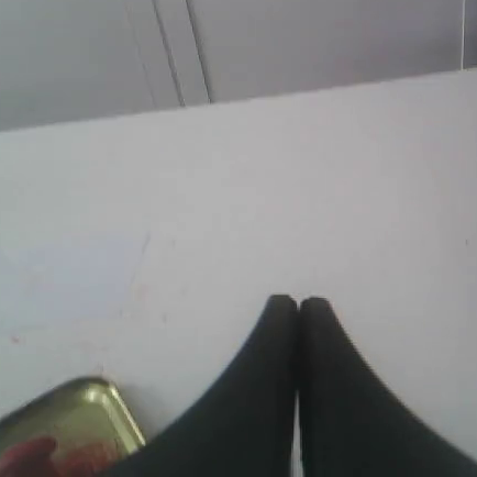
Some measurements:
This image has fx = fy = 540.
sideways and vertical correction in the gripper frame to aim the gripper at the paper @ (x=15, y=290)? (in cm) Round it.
Left: 23 centimetres; down: 16 centimetres.
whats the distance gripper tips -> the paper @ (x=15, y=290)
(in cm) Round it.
41 centimetres.
